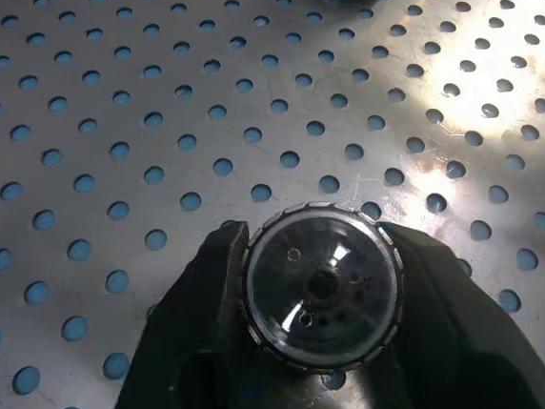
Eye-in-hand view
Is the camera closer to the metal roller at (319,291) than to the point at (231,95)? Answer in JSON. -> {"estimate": true}
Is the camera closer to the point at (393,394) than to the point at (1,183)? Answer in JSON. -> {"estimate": true}
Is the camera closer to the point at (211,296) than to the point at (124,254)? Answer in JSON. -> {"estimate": true}
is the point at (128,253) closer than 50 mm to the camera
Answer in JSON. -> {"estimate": false}
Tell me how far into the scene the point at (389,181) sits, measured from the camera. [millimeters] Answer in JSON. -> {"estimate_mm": 123}
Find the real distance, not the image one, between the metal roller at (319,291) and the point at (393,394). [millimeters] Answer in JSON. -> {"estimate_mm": 33}
